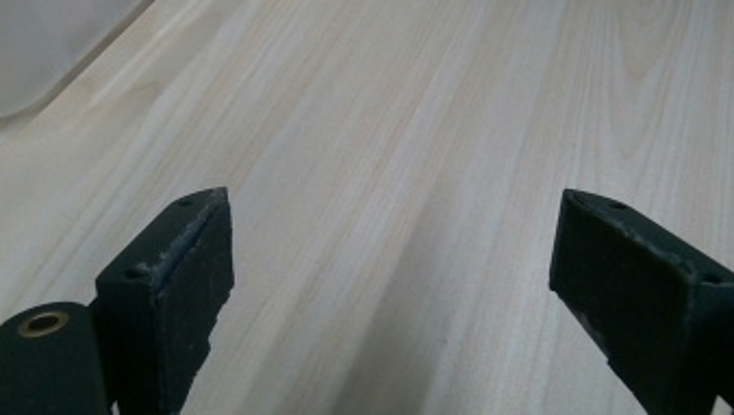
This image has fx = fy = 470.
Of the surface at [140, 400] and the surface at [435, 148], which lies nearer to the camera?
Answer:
The surface at [140, 400].
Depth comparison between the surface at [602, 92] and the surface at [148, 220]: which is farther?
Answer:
Farther: the surface at [602, 92]
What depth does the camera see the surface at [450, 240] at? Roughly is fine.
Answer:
I'd say 16 cm.
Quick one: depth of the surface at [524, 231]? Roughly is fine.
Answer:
Depth: 16 cm.
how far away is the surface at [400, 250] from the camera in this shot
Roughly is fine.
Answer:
It's about 15 cm away.
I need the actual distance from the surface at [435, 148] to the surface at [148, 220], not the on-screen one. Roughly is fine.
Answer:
Close to 10 cm.
